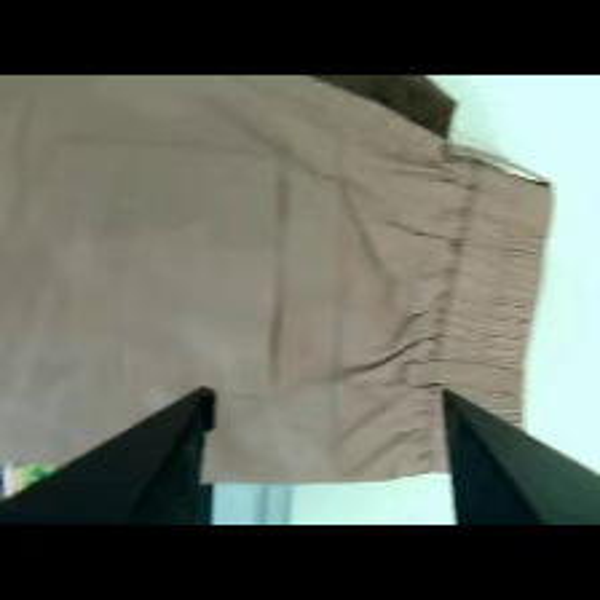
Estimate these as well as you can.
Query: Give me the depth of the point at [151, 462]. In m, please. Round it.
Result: 0.12 m
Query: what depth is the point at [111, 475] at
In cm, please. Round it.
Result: 11 cm
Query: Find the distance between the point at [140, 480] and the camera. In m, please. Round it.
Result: 0.12 m
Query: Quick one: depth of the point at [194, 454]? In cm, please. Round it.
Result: 15 cm
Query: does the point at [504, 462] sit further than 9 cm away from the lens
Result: Yes
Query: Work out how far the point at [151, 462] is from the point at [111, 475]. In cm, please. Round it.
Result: 1 cm
